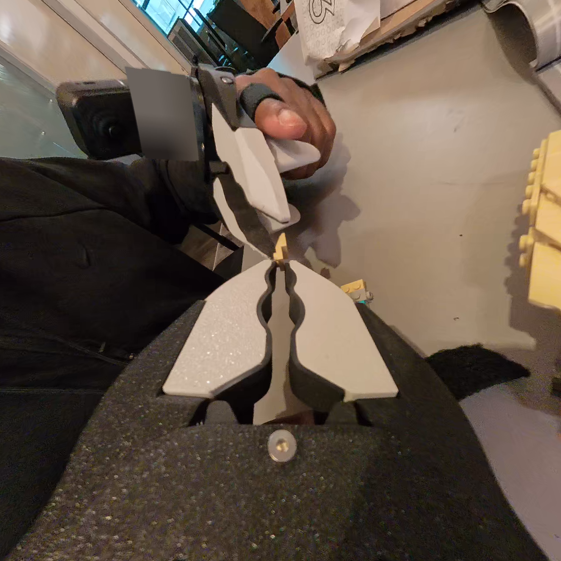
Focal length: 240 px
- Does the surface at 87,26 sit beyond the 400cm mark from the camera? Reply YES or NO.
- NO.
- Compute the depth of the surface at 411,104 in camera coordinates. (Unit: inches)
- In camera coordinates, the surface at 411,104 has a depth of 8.0in.
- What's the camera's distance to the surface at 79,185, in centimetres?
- The surface at 79,185 sits 30.7cm from the camera.
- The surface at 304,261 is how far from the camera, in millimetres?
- The surface at 304,261 lies at roughly 215mm from the camera.
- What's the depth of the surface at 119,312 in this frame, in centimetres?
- Relative to the camera, the surface at 119,312 sits at a depth of 25.7cm.
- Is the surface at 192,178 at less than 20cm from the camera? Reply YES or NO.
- NO.
